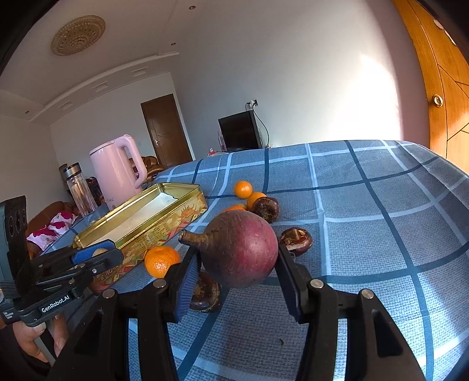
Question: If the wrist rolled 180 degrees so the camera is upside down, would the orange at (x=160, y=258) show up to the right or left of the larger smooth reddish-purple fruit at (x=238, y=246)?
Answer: right

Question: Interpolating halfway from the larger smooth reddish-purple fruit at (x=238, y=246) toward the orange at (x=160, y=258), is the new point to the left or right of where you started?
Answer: left

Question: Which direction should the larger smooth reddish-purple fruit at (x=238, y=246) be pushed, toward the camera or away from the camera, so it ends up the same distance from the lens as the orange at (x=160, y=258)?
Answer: away from the camera

